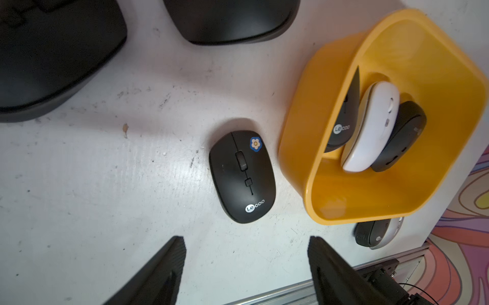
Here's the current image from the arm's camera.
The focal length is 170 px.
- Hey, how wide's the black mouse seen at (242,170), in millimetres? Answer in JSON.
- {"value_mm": 56}
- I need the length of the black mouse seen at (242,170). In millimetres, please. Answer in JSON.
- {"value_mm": 86}
